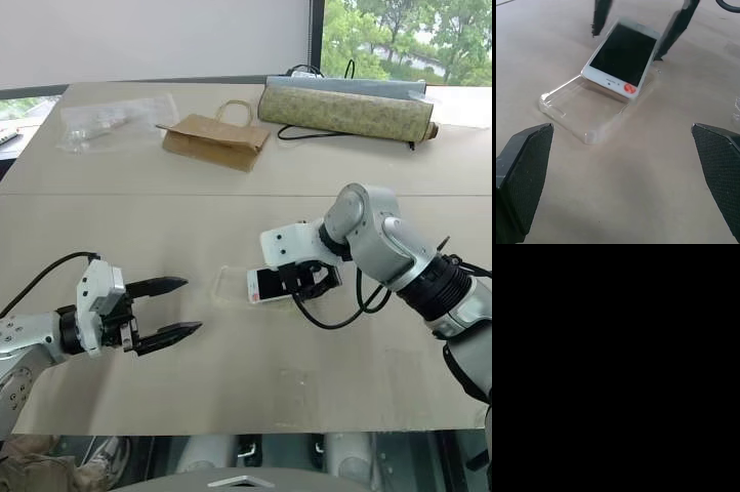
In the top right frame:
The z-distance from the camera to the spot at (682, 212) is 5 inches.
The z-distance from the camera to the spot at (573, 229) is 4 inches.
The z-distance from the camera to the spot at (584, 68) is 7 inches.
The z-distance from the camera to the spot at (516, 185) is 2 inches.
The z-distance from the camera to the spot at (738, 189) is 3 inches.
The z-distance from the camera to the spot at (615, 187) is 5 inches.
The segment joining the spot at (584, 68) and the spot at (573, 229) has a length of 5 inches.
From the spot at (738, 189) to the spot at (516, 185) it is 3 inches.
